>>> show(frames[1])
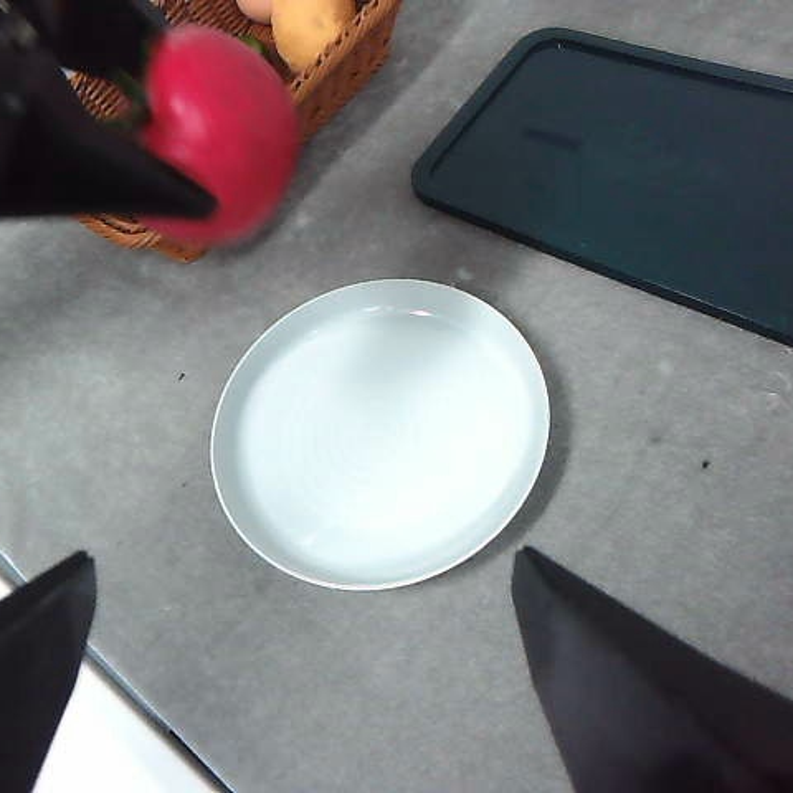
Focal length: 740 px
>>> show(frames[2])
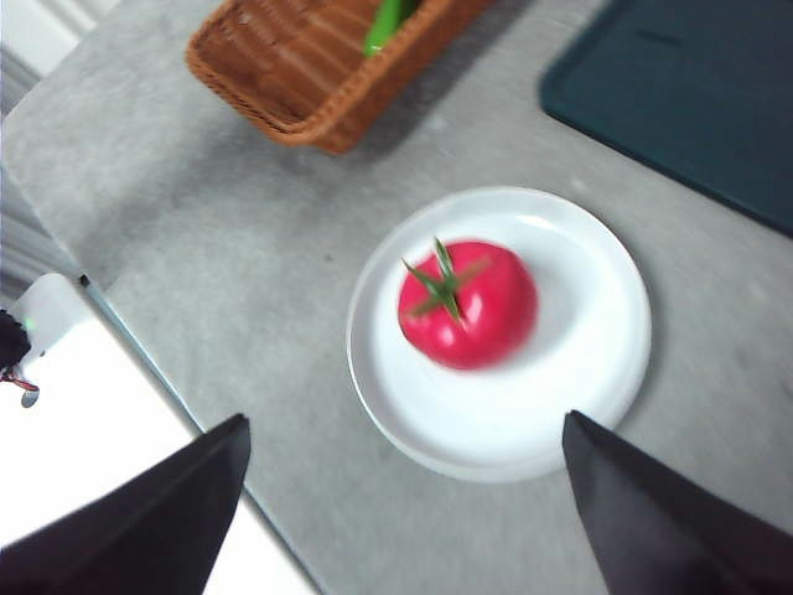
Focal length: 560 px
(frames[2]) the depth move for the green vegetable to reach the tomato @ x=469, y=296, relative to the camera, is closer
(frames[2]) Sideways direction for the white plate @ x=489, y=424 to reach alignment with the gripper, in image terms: left.
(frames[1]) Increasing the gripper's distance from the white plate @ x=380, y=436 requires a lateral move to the left.
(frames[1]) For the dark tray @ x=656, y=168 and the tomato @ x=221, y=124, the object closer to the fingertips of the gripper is the tomato.
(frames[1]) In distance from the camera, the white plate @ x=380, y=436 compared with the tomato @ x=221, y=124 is farther.
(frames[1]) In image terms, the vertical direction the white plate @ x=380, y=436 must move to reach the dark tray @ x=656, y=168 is up.
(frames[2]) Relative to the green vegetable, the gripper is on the right.
